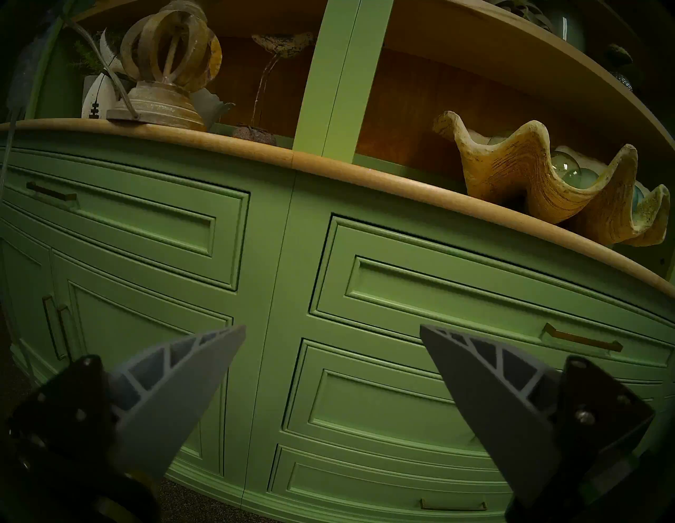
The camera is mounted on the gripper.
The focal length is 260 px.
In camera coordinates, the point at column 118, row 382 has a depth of 2.2 in.
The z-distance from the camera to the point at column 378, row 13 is 13.2 in.
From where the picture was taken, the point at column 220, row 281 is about 13.6 in away.
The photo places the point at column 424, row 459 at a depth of 15.7 in.
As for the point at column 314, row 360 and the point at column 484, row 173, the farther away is the point at column 484, row 173.
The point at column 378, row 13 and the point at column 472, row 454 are 29.4 in apart.
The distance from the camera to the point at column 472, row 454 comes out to 15.2 in.
